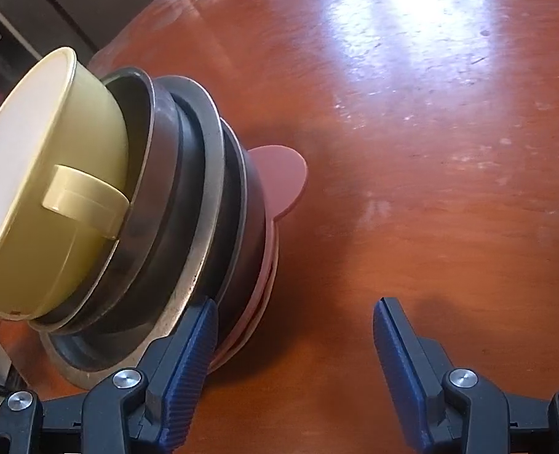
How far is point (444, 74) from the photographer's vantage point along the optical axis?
197 millimetres

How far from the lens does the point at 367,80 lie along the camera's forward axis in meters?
0.223

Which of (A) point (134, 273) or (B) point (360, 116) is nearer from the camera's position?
(A) point (134, 273)

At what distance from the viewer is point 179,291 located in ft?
0.394

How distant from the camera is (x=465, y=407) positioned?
0.228 ft

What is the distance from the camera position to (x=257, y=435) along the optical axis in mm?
147

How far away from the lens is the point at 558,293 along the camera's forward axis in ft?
0.386

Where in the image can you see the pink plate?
(283, 179)

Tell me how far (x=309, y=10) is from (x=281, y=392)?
1.011 ft

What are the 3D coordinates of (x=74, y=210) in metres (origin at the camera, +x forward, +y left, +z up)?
(0.096, 0.058, 0.004)

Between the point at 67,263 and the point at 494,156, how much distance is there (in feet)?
0.602

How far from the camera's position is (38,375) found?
0.762 feet

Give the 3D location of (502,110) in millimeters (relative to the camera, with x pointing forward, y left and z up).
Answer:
(167, -116, 60)

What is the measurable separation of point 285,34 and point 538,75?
21.2cm

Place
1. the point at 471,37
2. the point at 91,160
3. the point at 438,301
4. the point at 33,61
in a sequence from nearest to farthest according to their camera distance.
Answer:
the point at 91,160 < the point at 438,301 < the point at 471,37 < the point at 33,61

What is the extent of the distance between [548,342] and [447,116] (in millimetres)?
126

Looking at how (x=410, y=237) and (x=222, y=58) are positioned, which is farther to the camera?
(x=222, y=58)

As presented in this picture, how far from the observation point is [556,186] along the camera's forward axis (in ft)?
0.447

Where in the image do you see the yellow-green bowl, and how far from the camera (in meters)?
(59, 179), 0.094 meters
